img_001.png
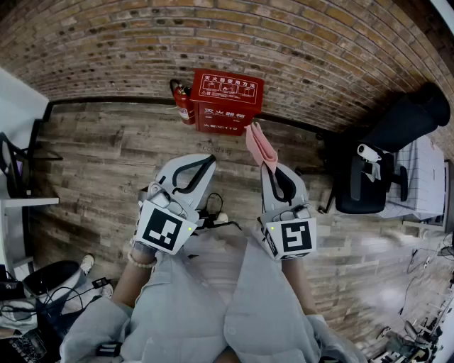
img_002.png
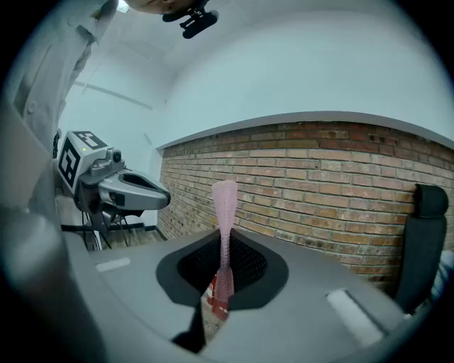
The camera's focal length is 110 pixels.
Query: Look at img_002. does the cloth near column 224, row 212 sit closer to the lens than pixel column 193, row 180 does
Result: Yep
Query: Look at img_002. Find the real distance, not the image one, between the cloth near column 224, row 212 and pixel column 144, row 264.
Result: 0.076m
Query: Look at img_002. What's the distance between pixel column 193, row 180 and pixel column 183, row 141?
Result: 0.478m
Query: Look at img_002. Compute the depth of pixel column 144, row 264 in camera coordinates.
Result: 0.039m
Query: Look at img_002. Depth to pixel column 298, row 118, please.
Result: 0.459m
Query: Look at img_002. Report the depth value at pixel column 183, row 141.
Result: 1.144m
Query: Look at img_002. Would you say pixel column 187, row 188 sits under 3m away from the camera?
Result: Yep
